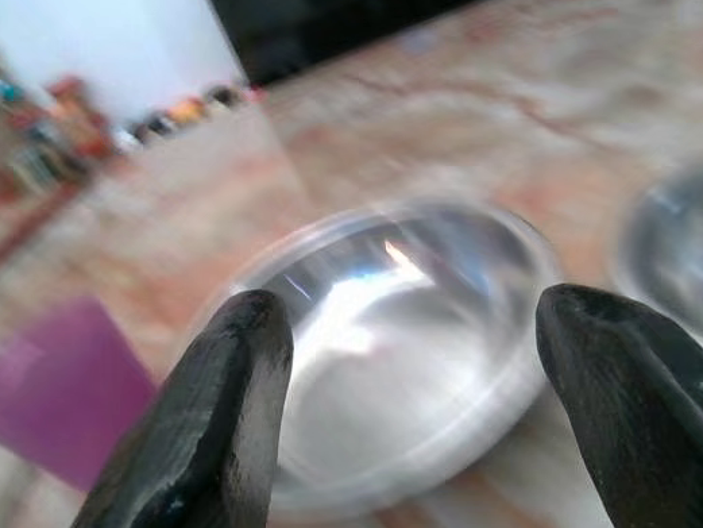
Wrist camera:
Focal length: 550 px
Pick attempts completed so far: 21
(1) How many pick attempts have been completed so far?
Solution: 21 pick attempts
(2) Please compare the spot at (104, 289) and the spot at (290, 278) and say which is nearer to the camera. Tell me briefly.
Solution: The spot at (290, 278) is nearer the lens.
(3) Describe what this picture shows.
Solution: A blurry view past two black gripper fingers shows a shiny metal bowl on a marbled surface, with a purple object to the left, part of another metal bowl to the right and some colourful items in the background.
(4) Depth to the spot at (383, 231), please. In inches, please. Round it. Tell me briefly.
Solution: Somewhere near 11 inches.
(5) Please tell me the depth of the point near (373, 342) as seen from the camera. In inches, please. Round it. Tell me briefly.
Solution: Around 10 inches.
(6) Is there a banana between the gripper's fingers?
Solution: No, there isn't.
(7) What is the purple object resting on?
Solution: The purple object is on the marbled, pinkish-brown surface.
